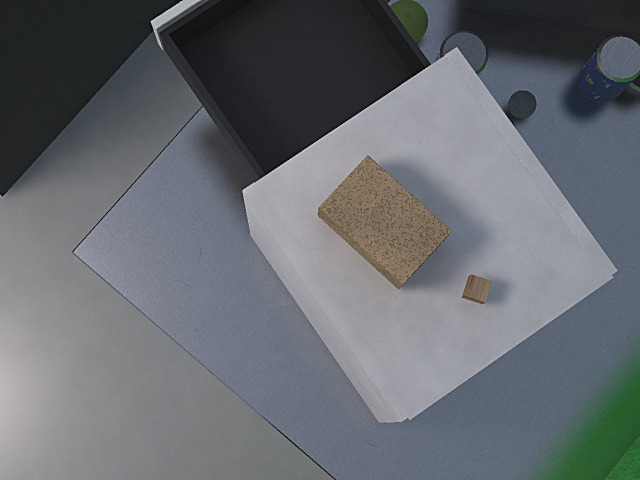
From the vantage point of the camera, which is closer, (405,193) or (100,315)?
(405,193)

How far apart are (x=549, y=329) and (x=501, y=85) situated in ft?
1.166

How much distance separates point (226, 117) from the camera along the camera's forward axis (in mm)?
1622

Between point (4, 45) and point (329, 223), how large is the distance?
0.785m

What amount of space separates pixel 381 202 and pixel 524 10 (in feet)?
1.874

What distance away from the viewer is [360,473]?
71.30 inches

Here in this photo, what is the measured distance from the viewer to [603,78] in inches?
70.44

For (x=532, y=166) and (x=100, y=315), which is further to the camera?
(x=100, y=315)

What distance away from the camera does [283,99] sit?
162.7 centimetres

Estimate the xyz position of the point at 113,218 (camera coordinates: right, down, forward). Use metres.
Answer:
(-0.290, -0.030, 1.852)

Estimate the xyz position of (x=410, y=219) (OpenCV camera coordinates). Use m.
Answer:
(0.099, -0.022, 1.438)

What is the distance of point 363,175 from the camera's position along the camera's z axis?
144.3 cm

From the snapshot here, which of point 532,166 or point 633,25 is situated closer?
point 532,166

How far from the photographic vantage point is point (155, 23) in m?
1.542

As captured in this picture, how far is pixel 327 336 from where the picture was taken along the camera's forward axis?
169.9cm

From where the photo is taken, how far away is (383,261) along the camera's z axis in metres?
1.431

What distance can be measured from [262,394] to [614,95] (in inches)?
25.45
